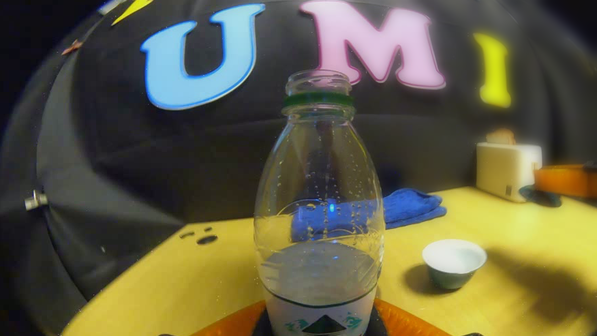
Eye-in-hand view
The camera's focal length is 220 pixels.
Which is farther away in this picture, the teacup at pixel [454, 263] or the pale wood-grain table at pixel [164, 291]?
The pale wood-grain table, I'd say.
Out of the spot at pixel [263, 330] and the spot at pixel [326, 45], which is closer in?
The closer one is the spot at pixel [263, 330].
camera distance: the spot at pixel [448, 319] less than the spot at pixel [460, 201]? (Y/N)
Y
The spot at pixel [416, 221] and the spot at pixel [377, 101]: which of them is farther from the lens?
The spot at pixel [377, 101] lies farther out.
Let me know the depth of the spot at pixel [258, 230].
3.5 in.
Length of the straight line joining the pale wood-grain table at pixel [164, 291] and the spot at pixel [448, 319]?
Roughly 16.2 in.
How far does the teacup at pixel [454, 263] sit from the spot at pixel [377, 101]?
Just about 16.5 in.
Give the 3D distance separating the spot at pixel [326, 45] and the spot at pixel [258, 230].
It comes to 19.7 in.
